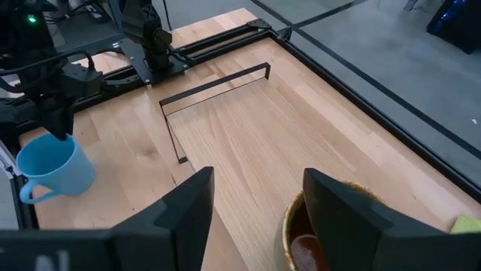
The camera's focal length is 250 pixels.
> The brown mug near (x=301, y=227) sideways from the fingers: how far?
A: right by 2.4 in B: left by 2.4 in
A: right by 2.4 in
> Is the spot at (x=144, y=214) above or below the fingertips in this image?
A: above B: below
B: below
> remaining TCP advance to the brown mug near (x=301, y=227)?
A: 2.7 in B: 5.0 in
B: 5.0 in
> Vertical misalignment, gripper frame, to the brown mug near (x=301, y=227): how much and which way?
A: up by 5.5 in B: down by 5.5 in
B: down by 5.5 in
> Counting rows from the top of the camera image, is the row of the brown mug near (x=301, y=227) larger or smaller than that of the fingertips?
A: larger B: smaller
A: larger
